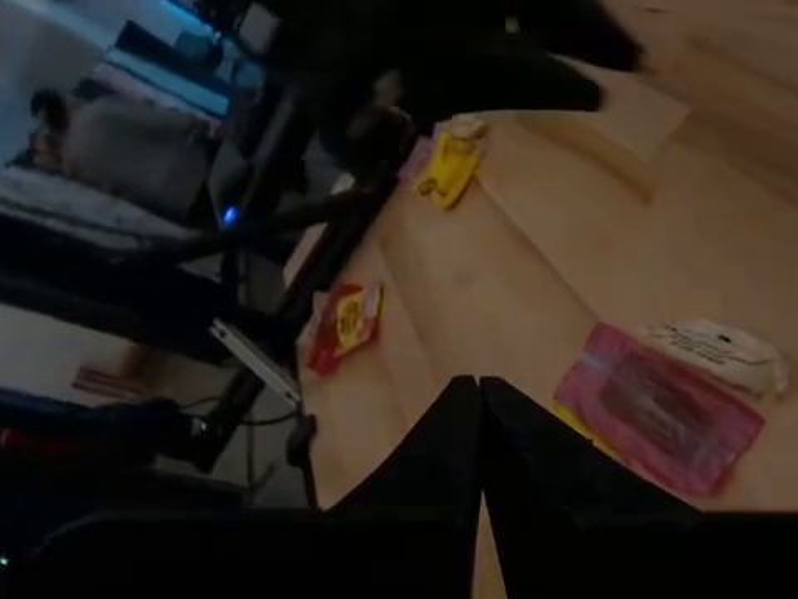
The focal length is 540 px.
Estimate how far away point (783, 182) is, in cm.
27.6
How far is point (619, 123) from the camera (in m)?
0.386
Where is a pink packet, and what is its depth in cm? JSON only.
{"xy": [675, 425], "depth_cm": 27.5}
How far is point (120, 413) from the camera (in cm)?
77.9
